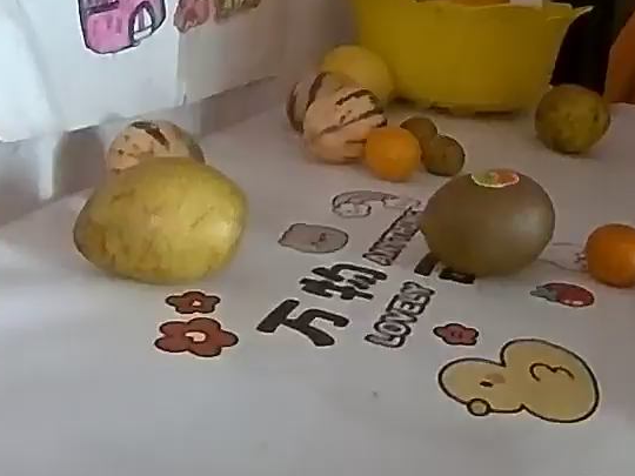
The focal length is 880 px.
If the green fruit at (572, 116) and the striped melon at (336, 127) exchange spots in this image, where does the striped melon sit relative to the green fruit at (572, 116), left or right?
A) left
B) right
B)
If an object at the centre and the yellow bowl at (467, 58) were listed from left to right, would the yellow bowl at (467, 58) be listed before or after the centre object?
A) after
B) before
A)
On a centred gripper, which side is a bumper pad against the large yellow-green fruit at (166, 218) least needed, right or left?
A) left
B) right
B)
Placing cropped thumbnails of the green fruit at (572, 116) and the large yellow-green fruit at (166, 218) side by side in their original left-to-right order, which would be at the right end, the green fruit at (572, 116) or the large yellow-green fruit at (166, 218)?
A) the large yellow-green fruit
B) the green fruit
B)
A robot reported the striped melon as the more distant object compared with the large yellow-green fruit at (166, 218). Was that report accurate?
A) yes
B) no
A)
